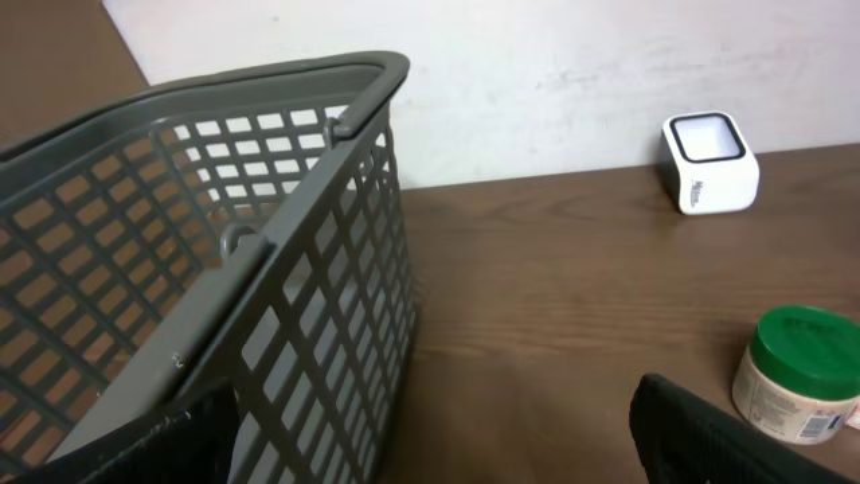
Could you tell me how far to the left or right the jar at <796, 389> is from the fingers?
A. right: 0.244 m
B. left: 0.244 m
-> A. right: 0.244 m
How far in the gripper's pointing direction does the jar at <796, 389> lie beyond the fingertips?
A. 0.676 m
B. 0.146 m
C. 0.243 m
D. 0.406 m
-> B. 0.146 m
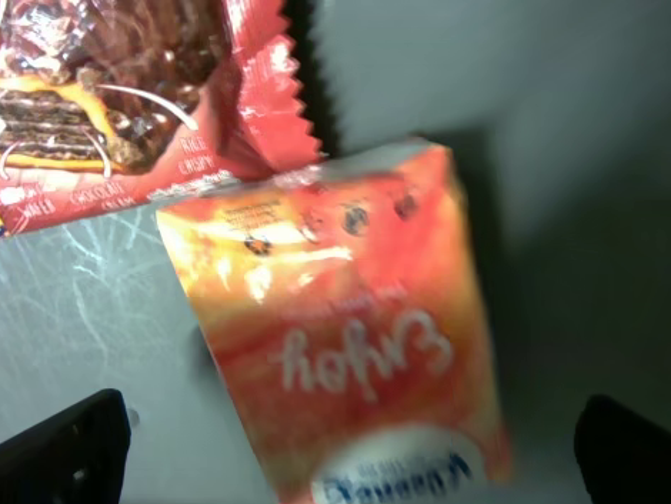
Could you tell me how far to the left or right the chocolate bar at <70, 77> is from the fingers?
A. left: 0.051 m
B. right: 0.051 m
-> A. left: 0.051 m
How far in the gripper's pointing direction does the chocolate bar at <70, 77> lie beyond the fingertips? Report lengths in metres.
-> 0.017 m
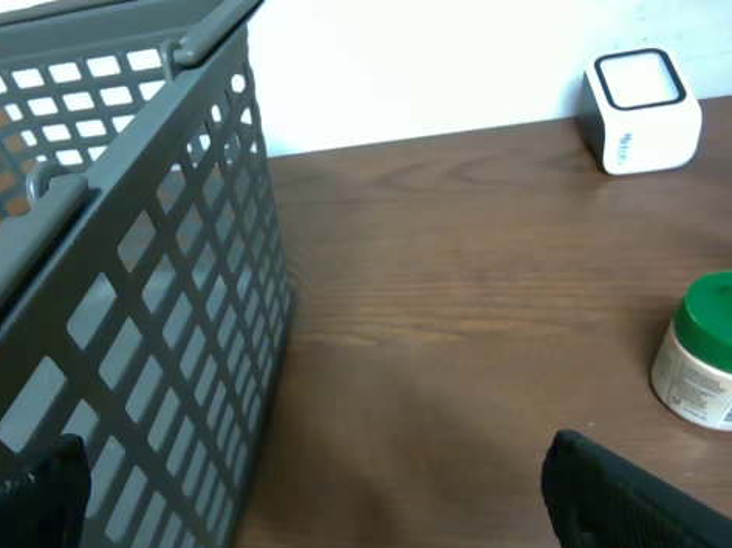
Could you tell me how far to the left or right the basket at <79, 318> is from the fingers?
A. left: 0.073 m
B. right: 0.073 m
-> A. left: 0.073 m
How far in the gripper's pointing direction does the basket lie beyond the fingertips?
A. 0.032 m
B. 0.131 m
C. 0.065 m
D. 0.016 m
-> C. 0.065 m
